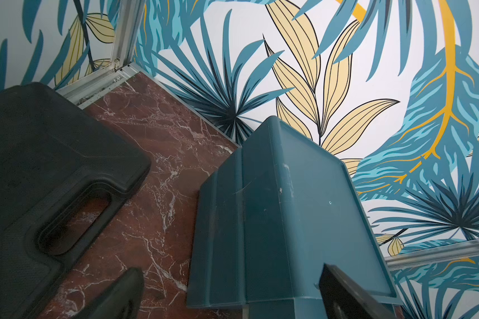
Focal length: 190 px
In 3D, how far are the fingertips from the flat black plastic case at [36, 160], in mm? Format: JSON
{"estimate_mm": 263}
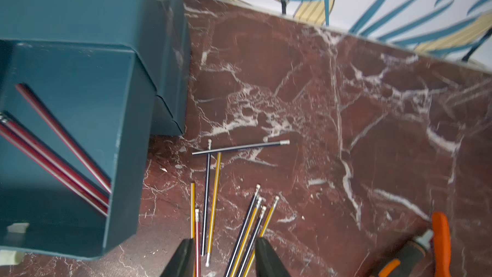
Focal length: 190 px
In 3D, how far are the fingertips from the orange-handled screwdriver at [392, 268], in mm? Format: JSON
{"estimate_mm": 347}
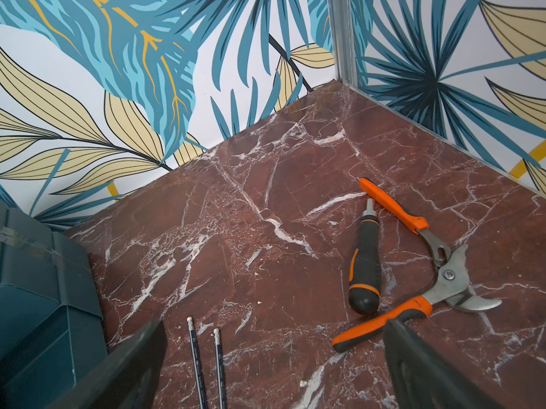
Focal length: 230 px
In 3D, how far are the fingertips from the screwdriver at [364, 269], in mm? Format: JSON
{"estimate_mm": 202}
